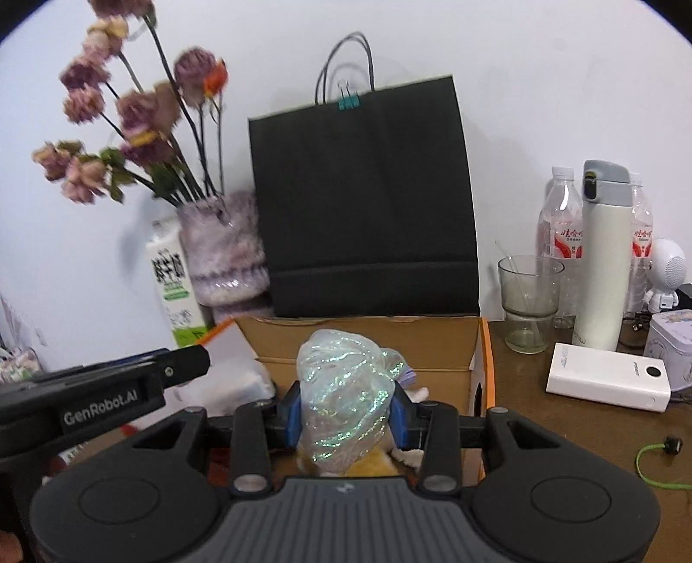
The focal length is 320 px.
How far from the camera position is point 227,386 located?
10.84 inches

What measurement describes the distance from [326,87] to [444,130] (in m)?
0.219

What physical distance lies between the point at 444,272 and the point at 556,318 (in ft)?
0.645

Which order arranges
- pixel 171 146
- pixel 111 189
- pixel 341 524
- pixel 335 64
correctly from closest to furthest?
pixel 341 524 → pixel 171 146 → pixel 111 189 → pixel 335 64

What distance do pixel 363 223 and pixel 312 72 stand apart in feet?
0.865

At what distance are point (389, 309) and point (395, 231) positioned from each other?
9.2 centimetres

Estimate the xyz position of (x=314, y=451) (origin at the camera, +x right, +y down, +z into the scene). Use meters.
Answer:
(-0.013, 0.055, 0.119)

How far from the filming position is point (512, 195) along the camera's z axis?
15.35 inches

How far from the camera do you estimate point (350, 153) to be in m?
0.328

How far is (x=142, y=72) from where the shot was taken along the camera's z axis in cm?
41.3

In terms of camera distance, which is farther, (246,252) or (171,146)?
(246,252)

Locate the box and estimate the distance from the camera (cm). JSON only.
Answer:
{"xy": [432, 348], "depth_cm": 35.3}

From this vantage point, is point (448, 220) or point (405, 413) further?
point (448, 220)

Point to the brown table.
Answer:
[562, 428]

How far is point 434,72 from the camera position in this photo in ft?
1.122

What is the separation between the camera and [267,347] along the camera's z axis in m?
0.439

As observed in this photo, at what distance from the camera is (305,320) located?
396mm

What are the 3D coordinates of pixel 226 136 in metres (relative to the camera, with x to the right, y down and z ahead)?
(-0.198, -0.287, 0.443)

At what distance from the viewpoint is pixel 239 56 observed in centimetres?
37.9
